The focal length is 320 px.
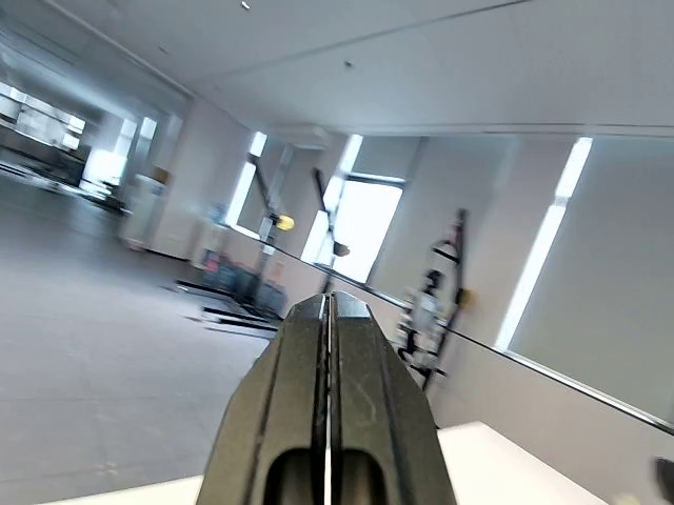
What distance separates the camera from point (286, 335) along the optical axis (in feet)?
0.236

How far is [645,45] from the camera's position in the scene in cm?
141.6

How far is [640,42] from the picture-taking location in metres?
1.415

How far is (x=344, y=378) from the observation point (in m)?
0.059

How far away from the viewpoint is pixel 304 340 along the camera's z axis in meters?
0.070

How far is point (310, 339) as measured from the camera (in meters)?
0.071

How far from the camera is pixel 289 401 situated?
6.0 centimetres

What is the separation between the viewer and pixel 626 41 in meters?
1.444
